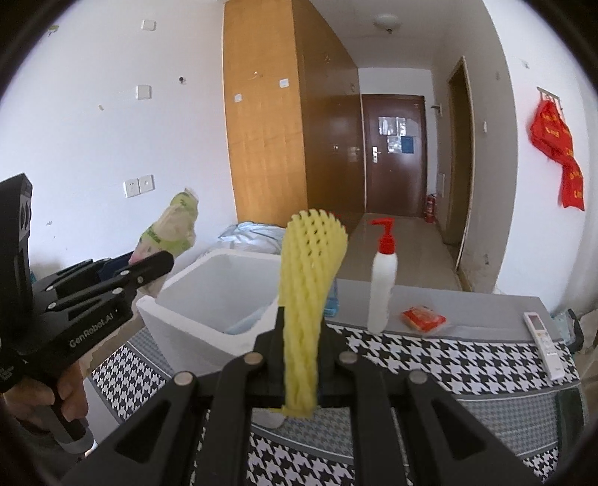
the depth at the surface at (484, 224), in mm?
around 1244 millimetres
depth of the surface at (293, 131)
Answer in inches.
around 49 inches
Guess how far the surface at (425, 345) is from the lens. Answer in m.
around 0.32 metres
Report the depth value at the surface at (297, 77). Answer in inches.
around 43 inches
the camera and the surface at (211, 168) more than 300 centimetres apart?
no
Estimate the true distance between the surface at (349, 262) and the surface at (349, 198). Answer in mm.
around 794 millimetres
